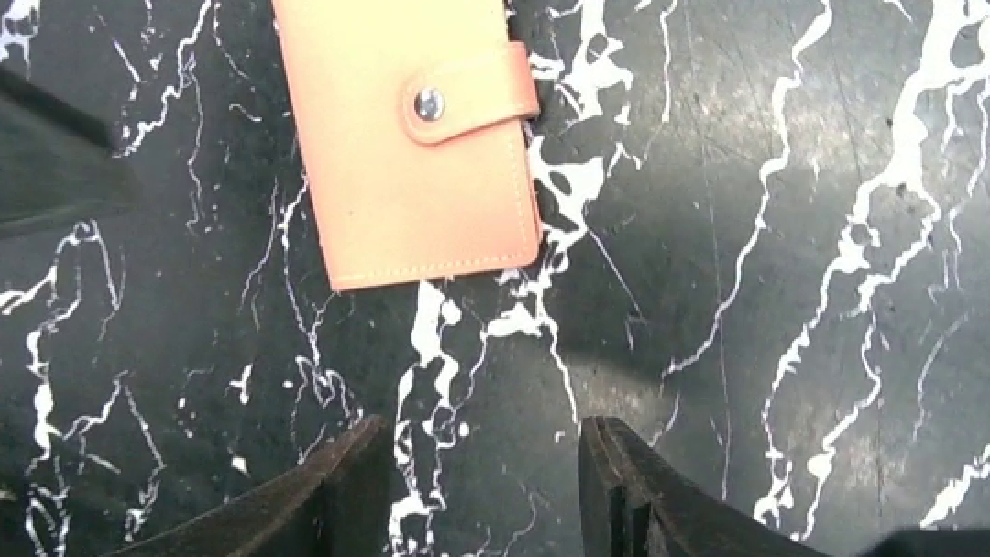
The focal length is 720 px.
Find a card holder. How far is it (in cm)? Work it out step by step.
Location: (409, 83)
Edges: (297, 132), (532, 85)
Span in the image = sqrt((532 - 297)^2 + (132 - 85)^2) = 240 px
True span: about 7.9 cm
Depth = focal length * true span / span in the image = 720 * 7.9 / 240 = 23.7 cm
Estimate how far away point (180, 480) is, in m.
0.30
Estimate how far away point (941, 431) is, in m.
0.23
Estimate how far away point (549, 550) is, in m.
0.27
